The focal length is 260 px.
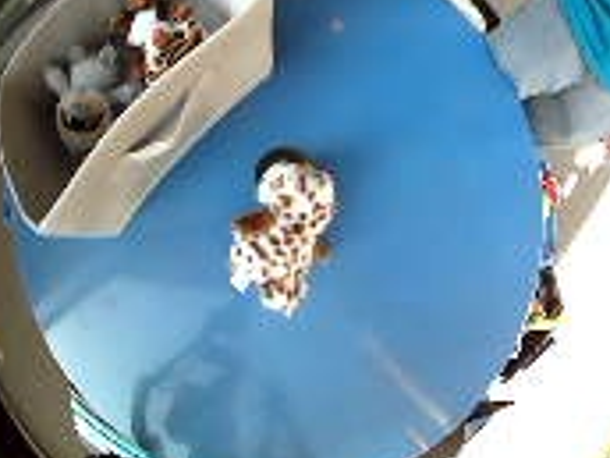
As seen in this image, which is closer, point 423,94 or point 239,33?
point 239,33

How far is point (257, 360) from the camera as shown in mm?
381

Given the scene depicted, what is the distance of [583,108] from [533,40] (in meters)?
0.20

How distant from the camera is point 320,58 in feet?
1.22

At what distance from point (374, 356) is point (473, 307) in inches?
7.56

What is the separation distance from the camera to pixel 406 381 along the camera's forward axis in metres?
0.40

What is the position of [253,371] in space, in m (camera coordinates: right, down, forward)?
(-0.085, 0.197, 0.380)

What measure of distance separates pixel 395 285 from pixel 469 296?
0.479 feet

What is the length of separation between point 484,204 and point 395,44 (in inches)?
13.45

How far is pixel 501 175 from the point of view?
0.40 m

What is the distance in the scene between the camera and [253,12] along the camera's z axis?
0.705ft

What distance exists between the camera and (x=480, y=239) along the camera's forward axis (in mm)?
404

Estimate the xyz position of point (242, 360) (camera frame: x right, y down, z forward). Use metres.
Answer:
(-0.096, 0.180, 0.379)

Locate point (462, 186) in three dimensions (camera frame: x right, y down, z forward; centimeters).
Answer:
(26.4, -6.4, 39.7)

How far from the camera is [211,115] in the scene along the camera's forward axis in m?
0.34

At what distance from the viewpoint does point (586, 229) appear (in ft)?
4.56

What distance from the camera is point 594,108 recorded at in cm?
27.1

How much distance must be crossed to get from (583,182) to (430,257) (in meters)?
2.30

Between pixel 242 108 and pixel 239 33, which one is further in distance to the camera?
pixel 242 108

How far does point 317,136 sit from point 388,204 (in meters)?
0.14

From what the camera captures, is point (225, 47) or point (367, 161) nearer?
point (225, 47)
